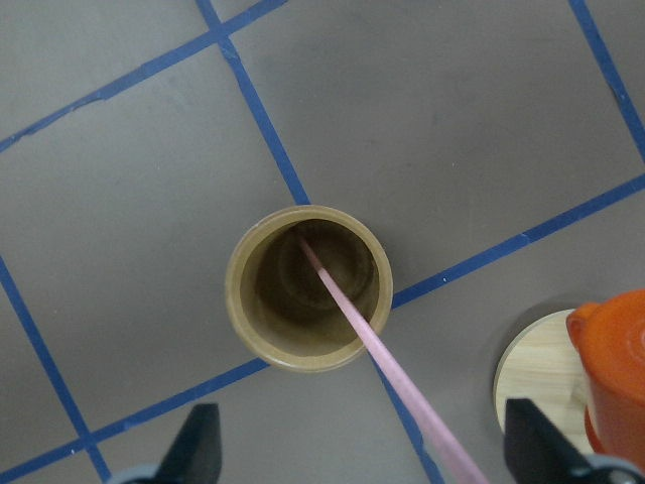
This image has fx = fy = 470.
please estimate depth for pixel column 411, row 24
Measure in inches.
I'd say 13.3 inches.
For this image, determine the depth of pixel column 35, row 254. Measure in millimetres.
It's roughly 364 millimetres from the lens.
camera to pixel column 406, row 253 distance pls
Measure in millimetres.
It's 347 millimetres away.
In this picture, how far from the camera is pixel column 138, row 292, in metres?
Somewhere near 0.361 metres.
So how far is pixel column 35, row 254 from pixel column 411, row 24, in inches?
Roughly 13.2 inches.
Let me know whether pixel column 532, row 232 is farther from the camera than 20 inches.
no
